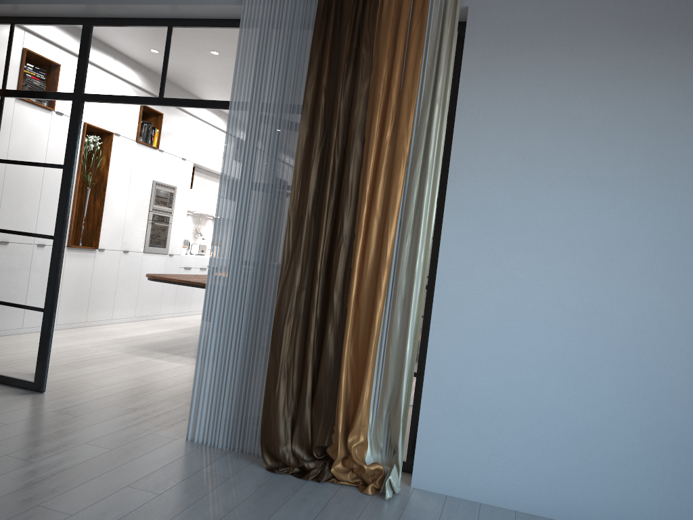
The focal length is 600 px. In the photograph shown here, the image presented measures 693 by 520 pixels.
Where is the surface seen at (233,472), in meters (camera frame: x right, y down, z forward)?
(-0.61, 1.22, 3.21)

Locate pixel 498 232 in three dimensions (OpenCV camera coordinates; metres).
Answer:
(0.83, -0.06, 3.27)

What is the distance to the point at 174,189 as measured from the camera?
8.80 m

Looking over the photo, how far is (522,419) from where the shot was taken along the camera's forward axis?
3.18 metres

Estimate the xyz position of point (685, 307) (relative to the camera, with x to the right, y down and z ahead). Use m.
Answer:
(1.70, 0.32, 3.00)

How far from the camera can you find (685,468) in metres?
2.96

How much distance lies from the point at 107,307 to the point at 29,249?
3.46 m

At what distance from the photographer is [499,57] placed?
10.9 feet

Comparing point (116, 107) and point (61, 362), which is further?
point (116, 107)

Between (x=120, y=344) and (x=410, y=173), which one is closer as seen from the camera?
(x=410, y=173)

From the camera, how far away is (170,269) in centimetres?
895

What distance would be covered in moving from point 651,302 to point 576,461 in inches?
35.4

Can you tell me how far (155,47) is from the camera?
4.17 metres

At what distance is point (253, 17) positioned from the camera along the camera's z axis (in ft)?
12.1

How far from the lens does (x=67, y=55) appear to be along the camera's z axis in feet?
14.3

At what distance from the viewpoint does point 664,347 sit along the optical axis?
302 cm

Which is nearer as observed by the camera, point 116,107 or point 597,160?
point 597,160

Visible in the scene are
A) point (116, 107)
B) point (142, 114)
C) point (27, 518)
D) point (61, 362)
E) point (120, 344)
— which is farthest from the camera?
point (142, 114)

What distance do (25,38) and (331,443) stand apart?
3.70 meters

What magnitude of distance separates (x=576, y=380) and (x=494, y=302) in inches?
22.5

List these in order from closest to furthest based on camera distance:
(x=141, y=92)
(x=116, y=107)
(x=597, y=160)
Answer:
(x=597, y=160), (x=141, y=92), (x=116, y=107)

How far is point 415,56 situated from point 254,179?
3.87 ft

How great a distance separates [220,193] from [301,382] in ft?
4.07
